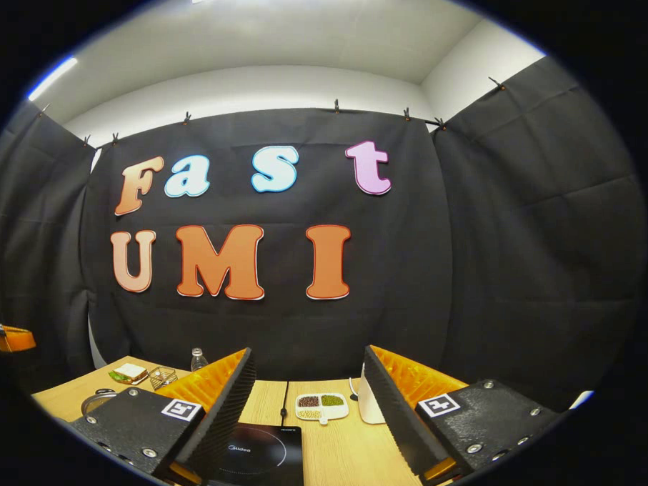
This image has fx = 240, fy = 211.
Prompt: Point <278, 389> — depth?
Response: 61.6 cm

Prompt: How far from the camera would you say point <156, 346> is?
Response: 68.4 cm

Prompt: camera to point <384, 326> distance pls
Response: 81.4 cm

